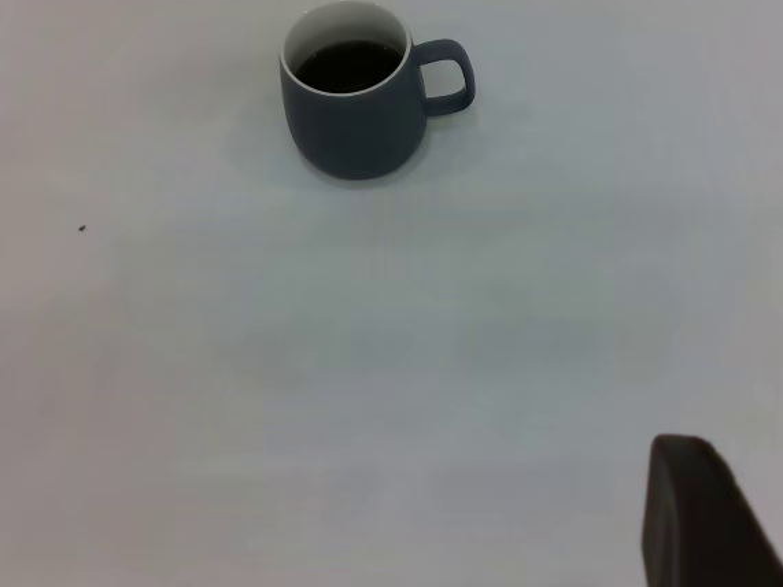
Camera-to-cup at 348,122 range? A rough figure will do. Write numbers in words.
Fifty-two centimetres
Tell me the width of the cup at 348,122 in the real world. A rough figure will do. Write numbers in words.
Ten centimetres
